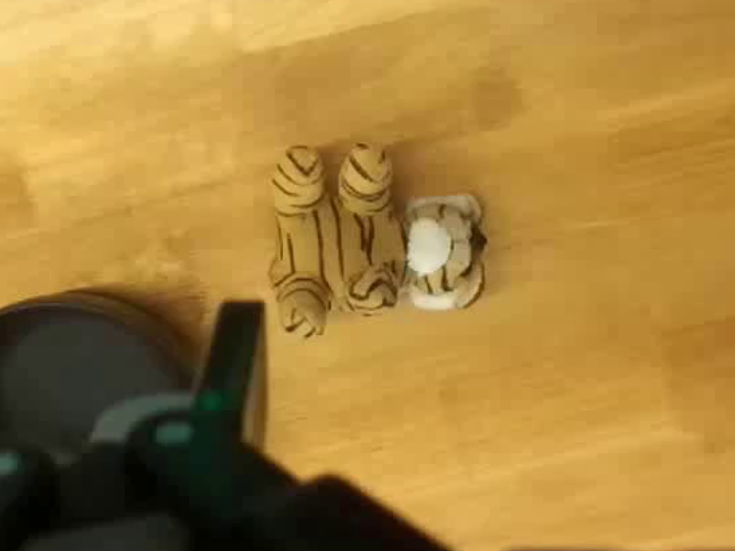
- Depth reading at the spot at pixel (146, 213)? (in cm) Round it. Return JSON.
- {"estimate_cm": 59}
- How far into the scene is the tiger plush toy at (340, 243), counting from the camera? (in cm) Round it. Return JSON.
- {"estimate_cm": 58}
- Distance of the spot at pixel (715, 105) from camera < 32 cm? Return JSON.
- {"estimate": false}
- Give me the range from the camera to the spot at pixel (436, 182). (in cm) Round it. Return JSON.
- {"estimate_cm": 60}
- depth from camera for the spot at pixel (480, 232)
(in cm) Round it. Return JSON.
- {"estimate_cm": 61}
